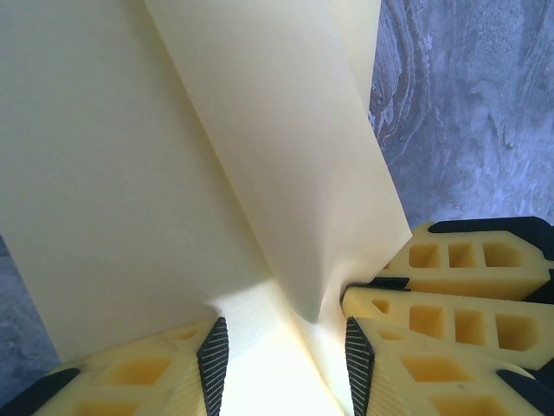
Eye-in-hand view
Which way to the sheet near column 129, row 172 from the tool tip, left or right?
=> left
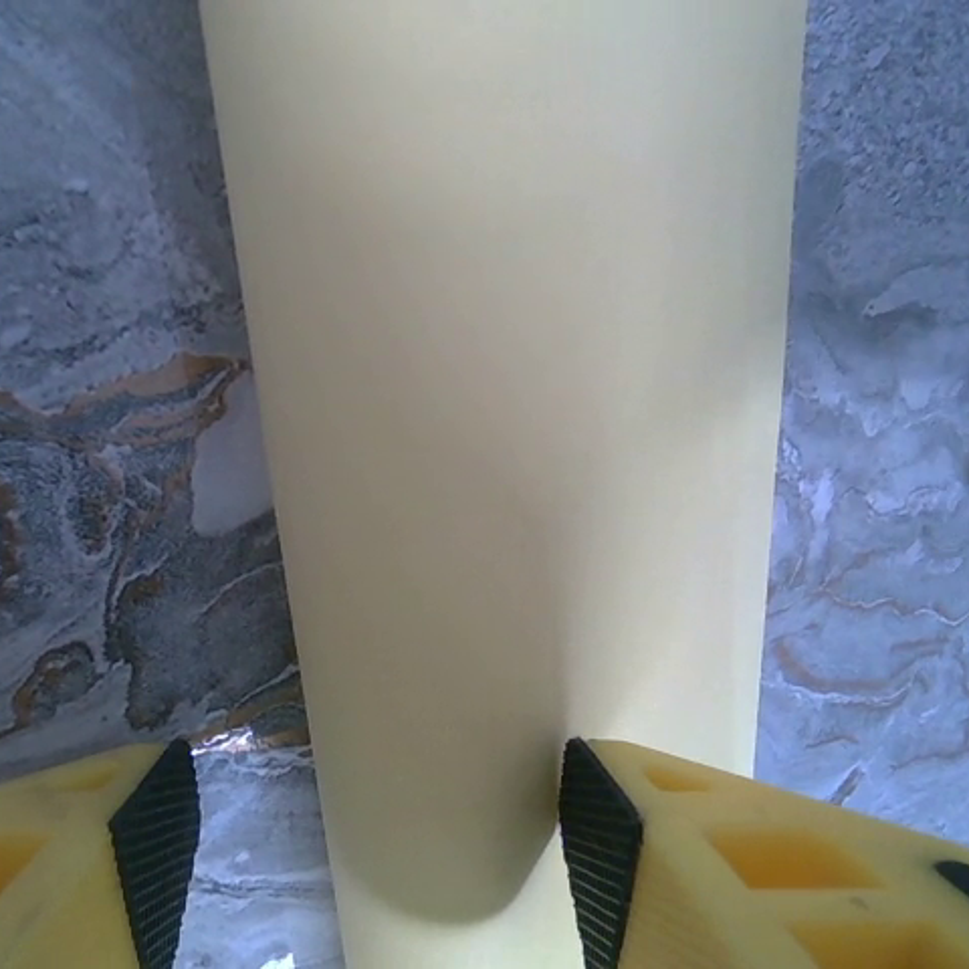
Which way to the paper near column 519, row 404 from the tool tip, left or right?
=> right
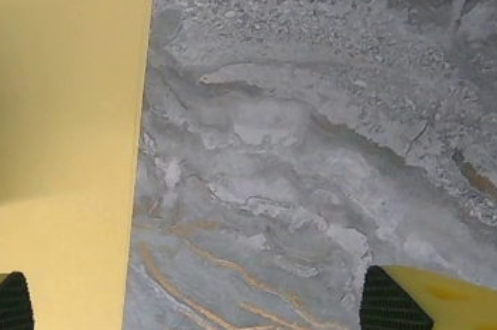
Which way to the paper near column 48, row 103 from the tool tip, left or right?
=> left
